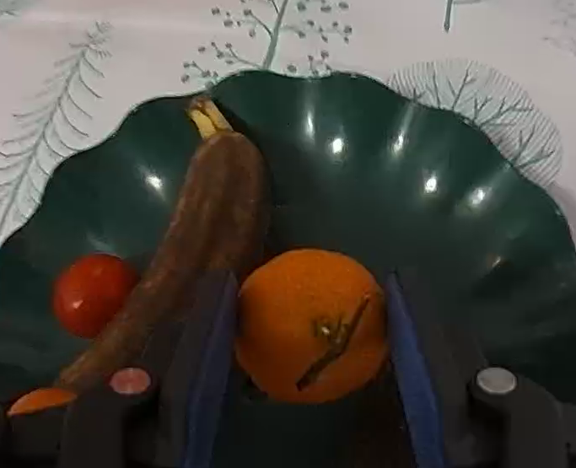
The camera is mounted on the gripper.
When you look at this photo, can you tell me which of the two, the spot at pixel [102, 147] or the spot at pixel [61, 416], is positioned farther away from the camera that took it? Answer in JSON.
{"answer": "spot at pixel [102, 147]"}
How far does the camera sit from the spot at pixel [460, 23], in centimeters? Answer in JSON.
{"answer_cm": 22.9}
How far is the spot at pixel [464, 134] beyond the spot at pixel [422, 438] as seen from the camera, in centimeters? Answer in JSON.
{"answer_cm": 9.8}
Compute the depth of the spot at pixel [272, 438] in camera coordinates. Report lengths in centimeters. Answer in JSON.
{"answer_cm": 17.6}
How far is the spot at pixel [102, 147] to the spot at pixel [272, 438], in centimeters? Answer in JSON.
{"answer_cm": 13.8}
Report the depth value at the spot at pixel [518, 258]. Report lengths in centimeters. Answer in JSON.
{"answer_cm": 16.9}
How much distance lies between the spot at pixel [460, 23] and the spot at pixel [518, 258], point to point, in centimeters? Answer in JSON.
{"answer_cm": 12.8}
